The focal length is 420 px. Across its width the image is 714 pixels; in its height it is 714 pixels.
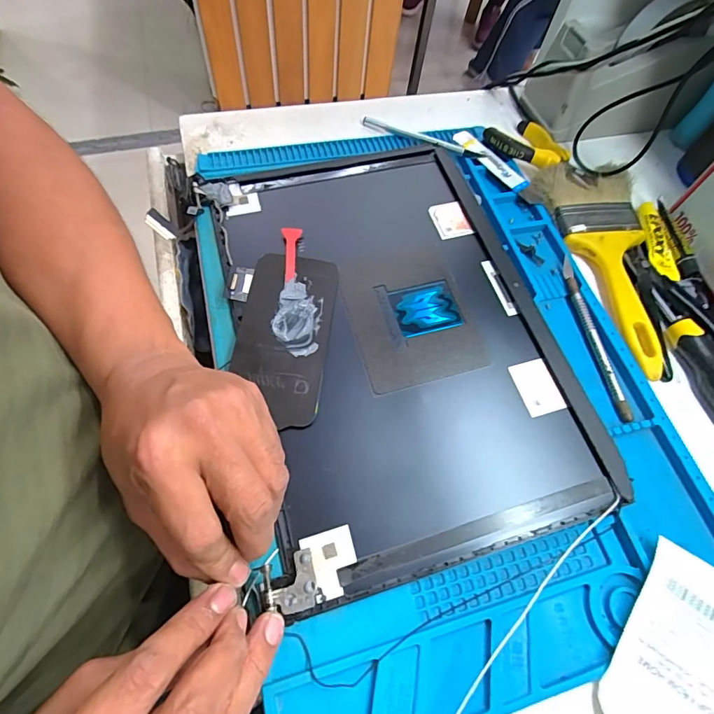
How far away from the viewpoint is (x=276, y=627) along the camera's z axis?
226mm

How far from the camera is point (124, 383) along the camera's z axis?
243 mm

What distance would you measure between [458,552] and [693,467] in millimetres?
188

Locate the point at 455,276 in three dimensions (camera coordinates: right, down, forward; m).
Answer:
(0.083, -0.068, 0.358)

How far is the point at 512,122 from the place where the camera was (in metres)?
0.473

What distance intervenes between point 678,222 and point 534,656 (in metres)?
0.403

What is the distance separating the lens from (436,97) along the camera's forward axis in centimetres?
48.4

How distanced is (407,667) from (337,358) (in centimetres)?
19.7

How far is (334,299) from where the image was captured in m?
0.341

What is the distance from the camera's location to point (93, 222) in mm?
292

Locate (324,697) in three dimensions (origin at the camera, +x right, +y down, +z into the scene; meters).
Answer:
(-0.018, 0.189, 0.234)

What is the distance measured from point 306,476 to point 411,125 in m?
0.422

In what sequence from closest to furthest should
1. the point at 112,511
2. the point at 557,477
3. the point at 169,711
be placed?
the point at 169,711
the point at 112,511
the point at 557,477

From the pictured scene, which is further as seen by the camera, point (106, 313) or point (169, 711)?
point (106, 313)

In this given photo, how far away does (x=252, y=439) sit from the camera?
0.739 ft

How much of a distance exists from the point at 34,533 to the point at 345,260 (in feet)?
0.913

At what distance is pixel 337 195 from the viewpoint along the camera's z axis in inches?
15.81

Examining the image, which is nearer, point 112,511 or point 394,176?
point 112,511

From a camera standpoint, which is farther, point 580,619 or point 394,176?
point 394,176

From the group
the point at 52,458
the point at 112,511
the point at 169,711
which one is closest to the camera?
the point at 169,711

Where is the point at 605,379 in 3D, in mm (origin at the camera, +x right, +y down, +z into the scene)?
(196, 18, 332)

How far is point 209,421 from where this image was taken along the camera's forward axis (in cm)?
20.7

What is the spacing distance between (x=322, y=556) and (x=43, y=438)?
176mm
